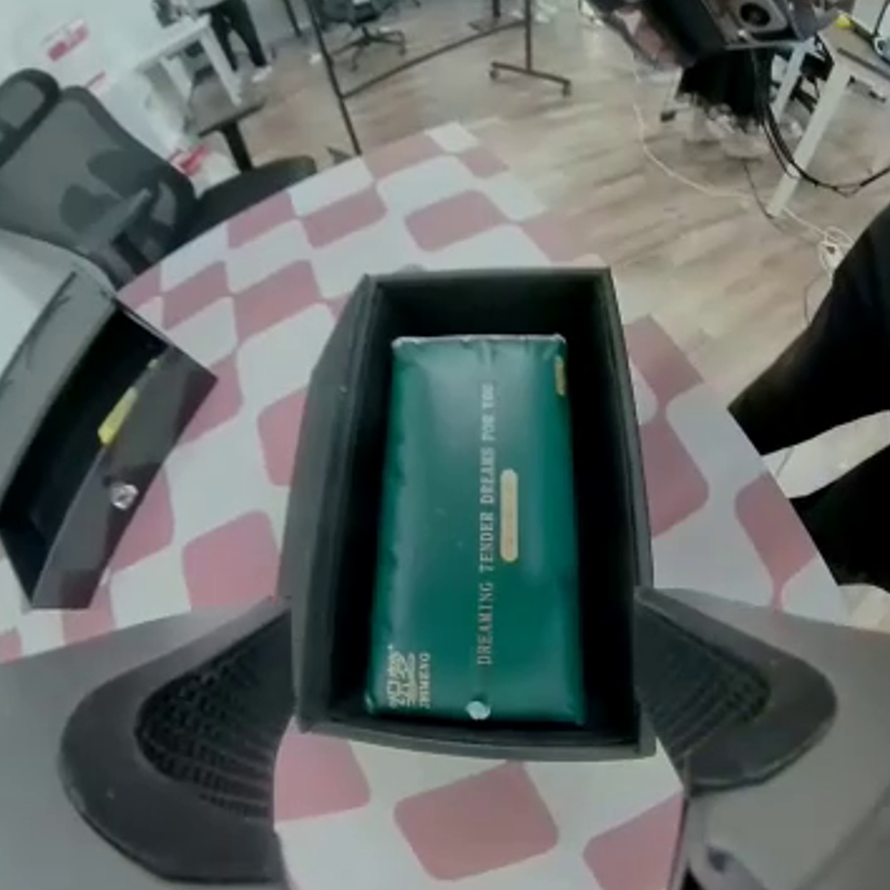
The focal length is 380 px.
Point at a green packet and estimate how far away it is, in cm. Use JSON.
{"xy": [476, 604], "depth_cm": 12.6}
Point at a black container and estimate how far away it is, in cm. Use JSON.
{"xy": [335, 501], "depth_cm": 13.9}
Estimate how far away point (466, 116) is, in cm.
163.9
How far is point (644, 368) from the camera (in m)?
0.25
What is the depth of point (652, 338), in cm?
25.8
